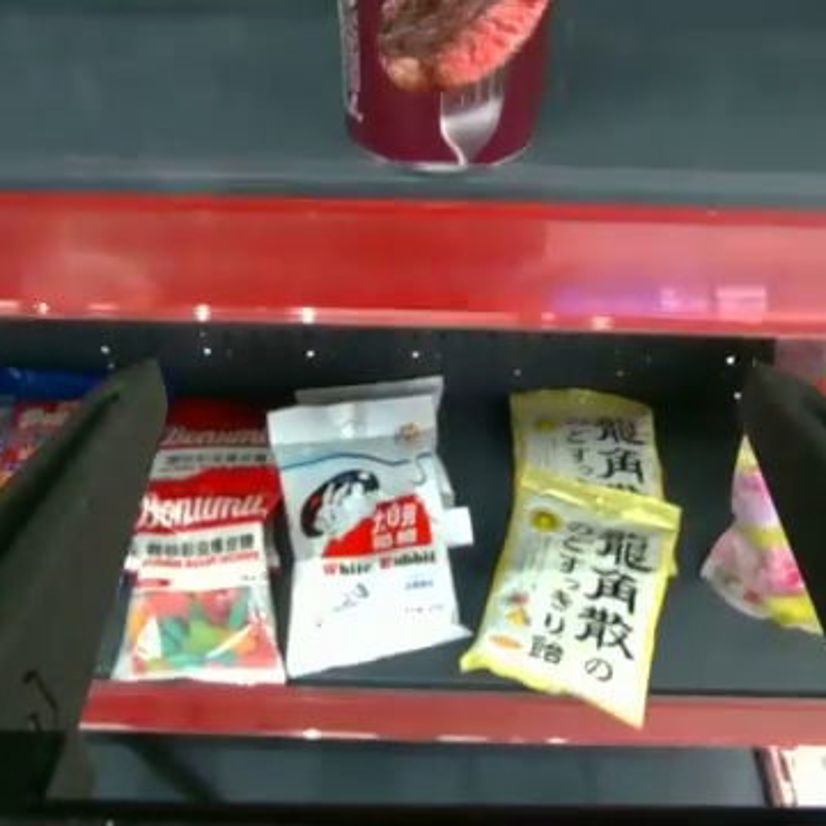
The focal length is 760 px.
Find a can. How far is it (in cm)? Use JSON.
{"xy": [443, 56], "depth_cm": 21.6}
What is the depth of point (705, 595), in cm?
60.8
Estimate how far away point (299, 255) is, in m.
0.24
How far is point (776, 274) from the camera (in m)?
0.24
